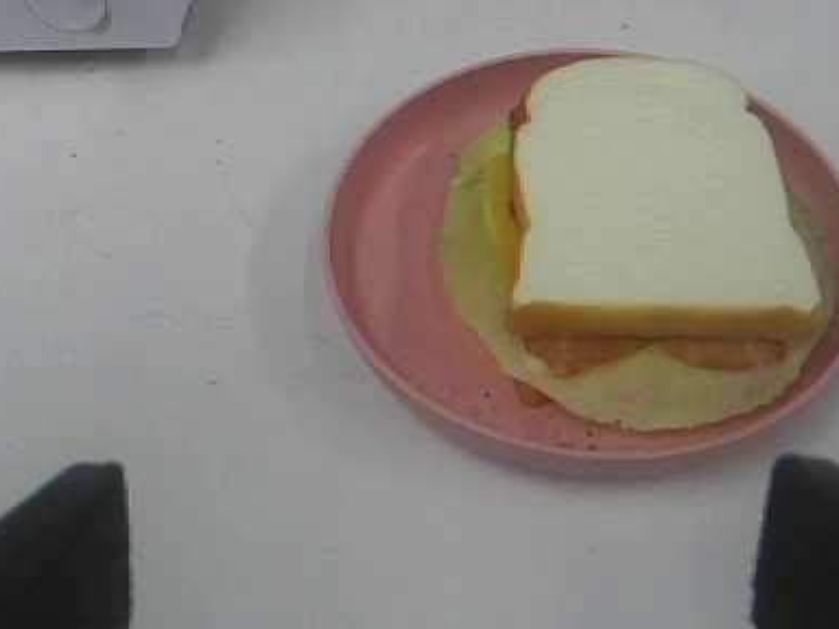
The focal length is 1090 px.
Query: Before the grasp: does the sandwich near [641, 274] fit within a 2 in grip aperture?
Result: No
Query: Range to the round button near [66, 1] in inches? Reply in plain English.
Result: In this image, the depth of the round button near [66, 1] is roughly 19.6 in.
